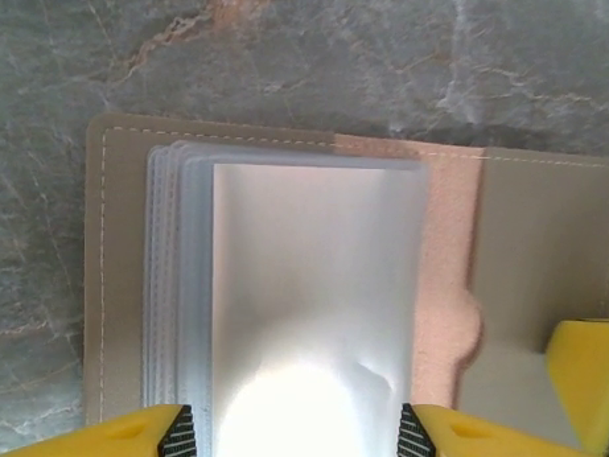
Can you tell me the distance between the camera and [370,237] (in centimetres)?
13.0

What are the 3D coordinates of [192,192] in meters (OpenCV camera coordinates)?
(-0.025, -0.008, 0.116)

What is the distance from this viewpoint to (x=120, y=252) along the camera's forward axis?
11.8 centimetres

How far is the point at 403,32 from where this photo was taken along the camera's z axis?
0.140 m

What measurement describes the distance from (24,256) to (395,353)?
0.307 feet

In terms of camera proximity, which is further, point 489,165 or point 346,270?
point 489,165

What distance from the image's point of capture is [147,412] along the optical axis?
0.084m

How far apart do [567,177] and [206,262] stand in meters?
0.118

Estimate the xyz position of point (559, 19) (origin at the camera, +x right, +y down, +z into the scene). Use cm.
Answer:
(7.7, -6.3, 15.9)

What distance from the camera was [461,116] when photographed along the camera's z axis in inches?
5.87

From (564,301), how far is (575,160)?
4.5 cm

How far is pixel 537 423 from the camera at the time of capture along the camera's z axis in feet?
0.560

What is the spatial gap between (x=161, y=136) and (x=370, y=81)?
0.056m

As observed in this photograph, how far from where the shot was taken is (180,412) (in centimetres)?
8.5

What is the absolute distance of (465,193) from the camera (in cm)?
14.9

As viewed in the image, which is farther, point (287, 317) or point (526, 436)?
point (287, 317)

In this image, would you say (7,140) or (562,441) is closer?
(7,140)

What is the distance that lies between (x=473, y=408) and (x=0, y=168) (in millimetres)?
144

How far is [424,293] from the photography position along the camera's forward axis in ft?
0.481

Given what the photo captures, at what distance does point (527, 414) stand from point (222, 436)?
0.344ft

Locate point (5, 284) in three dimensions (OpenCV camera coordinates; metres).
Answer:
(-0.065, 0.012, 0.110)

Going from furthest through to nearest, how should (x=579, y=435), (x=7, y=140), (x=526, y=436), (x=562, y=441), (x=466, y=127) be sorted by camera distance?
1. (x=562, y=441)
2. (x=466, y=127)
3. (x=579, y=435)
4. (x=7, y=140)
5. (x=526, y=436)

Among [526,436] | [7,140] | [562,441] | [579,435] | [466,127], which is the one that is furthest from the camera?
[562,441]
